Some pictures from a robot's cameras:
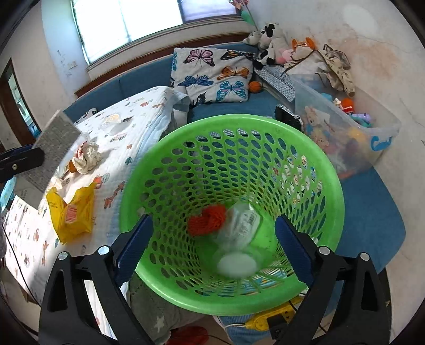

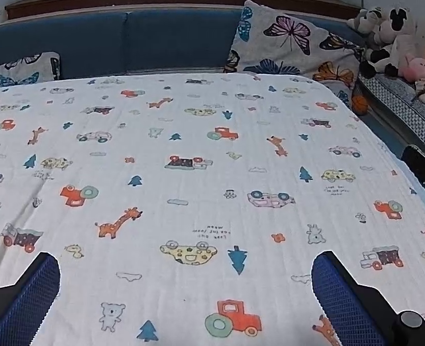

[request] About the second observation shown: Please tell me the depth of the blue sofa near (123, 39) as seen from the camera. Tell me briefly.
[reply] Close to 123.4 centimetres.
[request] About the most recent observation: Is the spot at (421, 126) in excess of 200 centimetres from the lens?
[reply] No.
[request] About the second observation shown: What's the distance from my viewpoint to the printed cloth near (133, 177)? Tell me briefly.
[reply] About 36.3 centimetres.
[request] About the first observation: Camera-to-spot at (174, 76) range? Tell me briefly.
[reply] 100.8 centimetres from the camera.
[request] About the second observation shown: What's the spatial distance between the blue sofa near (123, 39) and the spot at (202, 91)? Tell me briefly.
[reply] The distance is about 85.7 centimetres.
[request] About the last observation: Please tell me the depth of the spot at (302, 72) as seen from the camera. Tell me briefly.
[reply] About 122.2 centimetres from the camera.
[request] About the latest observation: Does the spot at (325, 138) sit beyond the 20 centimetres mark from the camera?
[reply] Yes.
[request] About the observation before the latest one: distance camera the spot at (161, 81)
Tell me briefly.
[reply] Approximately 108.0 centimetres.
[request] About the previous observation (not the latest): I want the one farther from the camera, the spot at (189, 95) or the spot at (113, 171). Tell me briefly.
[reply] The spot at (189, 95) is further.
